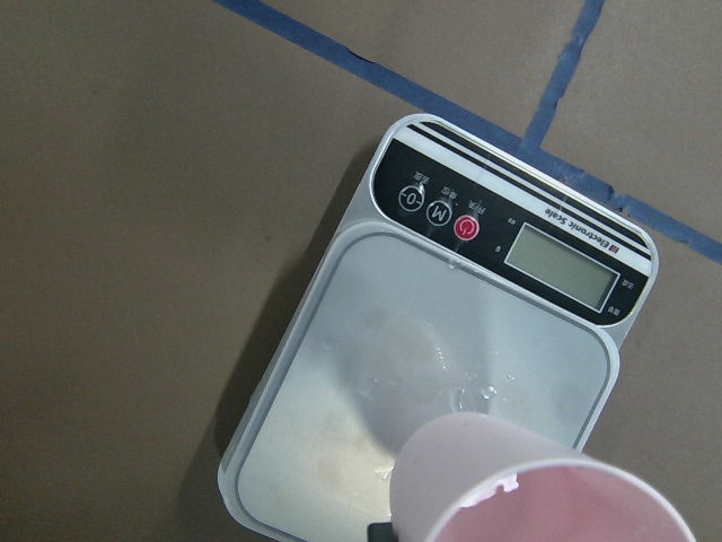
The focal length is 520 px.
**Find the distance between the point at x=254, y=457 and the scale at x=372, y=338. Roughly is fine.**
Around 74mm.

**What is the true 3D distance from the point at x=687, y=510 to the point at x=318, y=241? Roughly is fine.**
Around 251mm.

